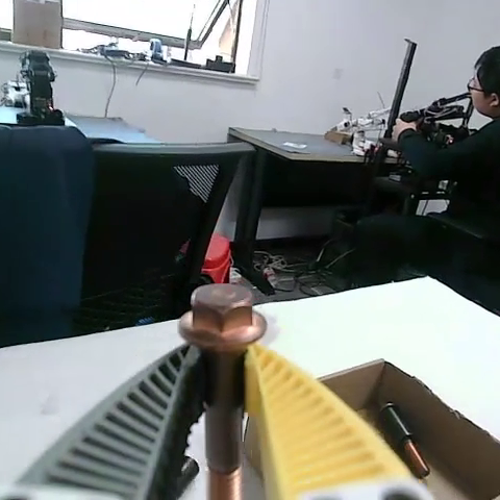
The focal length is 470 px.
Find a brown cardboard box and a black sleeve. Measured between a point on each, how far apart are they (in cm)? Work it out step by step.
Brown cardboard box: pixel (39, 18), depth ≈ 203.6 cm
Black sleeve: pixel (446, 164), depth ≈ 189.3 cm
Difference in the image plane ≈ 182.1 cm
Depth difference = 203.6 − 189.3 = 14.3 cm
Total distance = √(difference in the image plane² + depth difference²) = √(182.1² + 14.3²) = 182.7 cm
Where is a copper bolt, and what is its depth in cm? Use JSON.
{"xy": [221, 325], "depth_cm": 11.2}
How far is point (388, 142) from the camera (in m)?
2.32
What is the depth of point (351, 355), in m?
0.55
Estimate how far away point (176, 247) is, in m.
0.86
